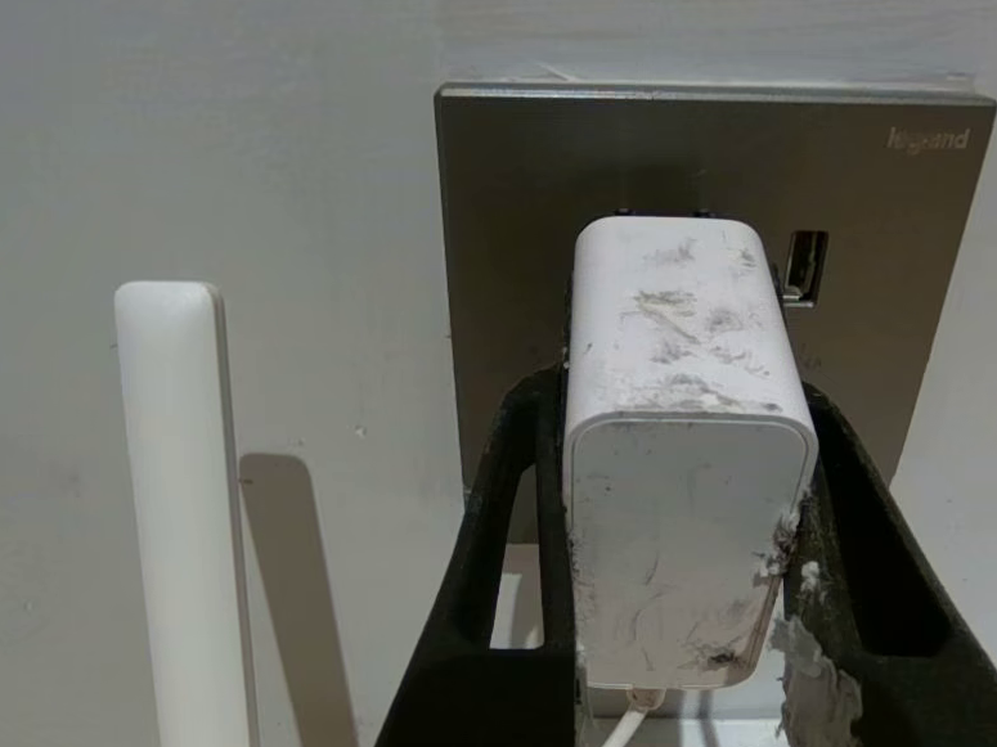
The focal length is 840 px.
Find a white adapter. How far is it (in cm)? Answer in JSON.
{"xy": [688, 460], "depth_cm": 10.2}
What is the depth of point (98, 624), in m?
0.184
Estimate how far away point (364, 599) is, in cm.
18.4
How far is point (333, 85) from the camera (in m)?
0.126
